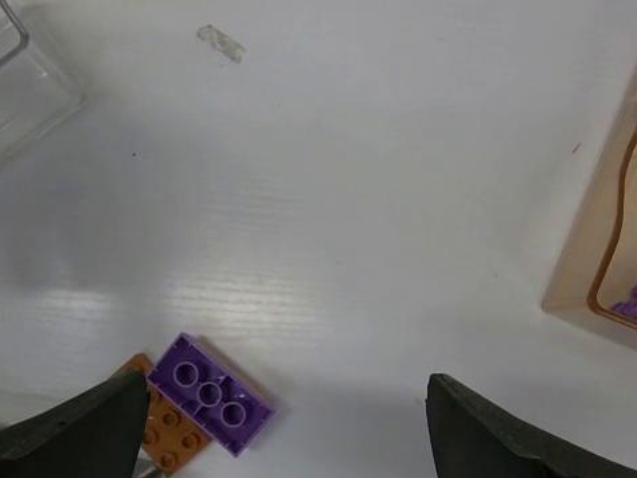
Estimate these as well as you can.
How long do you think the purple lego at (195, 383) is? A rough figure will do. Best guess, 6 centimeters.
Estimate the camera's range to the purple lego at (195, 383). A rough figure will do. It's roughly 27 centimeters from the lens.
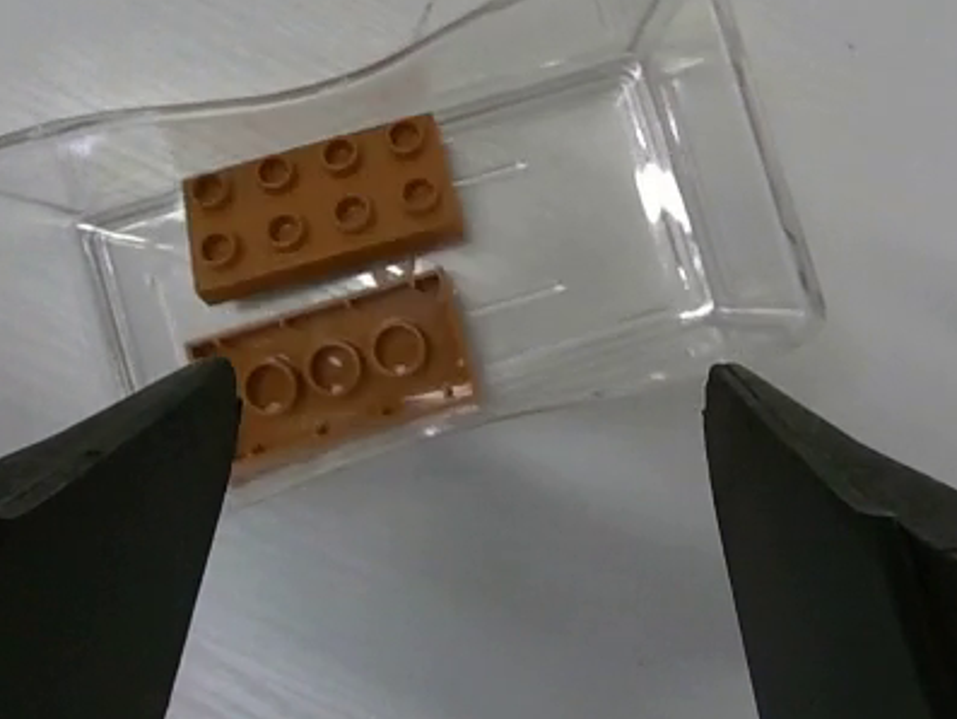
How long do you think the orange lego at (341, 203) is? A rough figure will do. Best guess, 6 centimeters.
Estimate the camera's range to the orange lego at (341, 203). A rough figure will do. It's roughly 22 centimeters from the lens.
